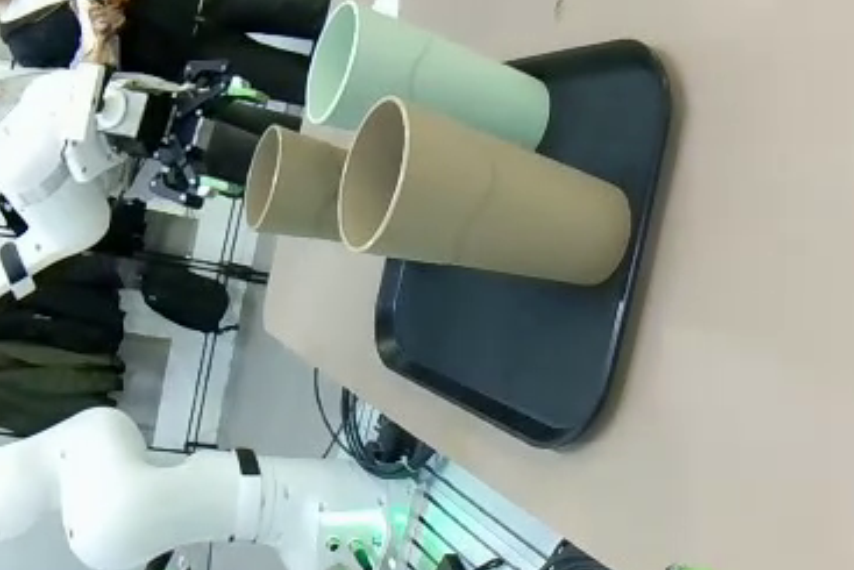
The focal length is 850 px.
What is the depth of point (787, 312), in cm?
38.0
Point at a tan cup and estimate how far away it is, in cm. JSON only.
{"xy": [438, 191], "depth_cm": 42.2}
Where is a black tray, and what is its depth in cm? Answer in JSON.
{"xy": [522, 352], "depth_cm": 57.9}
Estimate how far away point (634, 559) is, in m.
0.450
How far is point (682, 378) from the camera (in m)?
0.441
